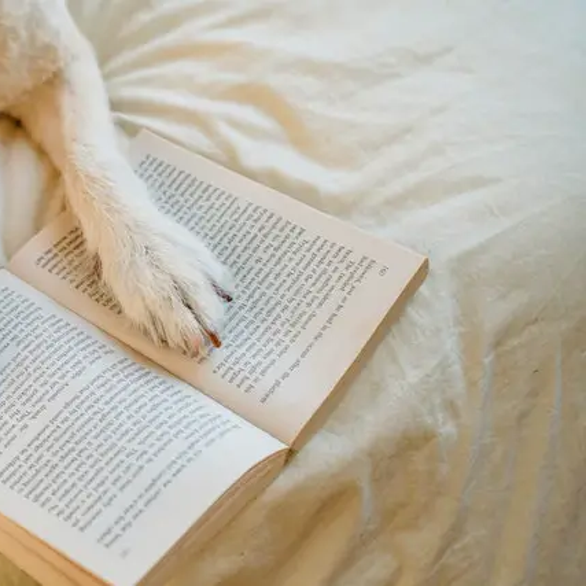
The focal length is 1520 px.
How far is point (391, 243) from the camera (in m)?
0.781
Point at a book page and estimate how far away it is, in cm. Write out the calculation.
Pixel: (271, 273)
Opposite edges: (52, 224), (378, 327)
Size in the image = √((378 - 52)² + (327 - 224)²) = 342 px
Physical size ≈ 17.5 cm
Depth = focal length × physical size / size in the image = 1520 × 17.5 / 342 = 77.8 cm
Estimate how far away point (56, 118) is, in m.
0.853
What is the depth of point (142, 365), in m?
0.752
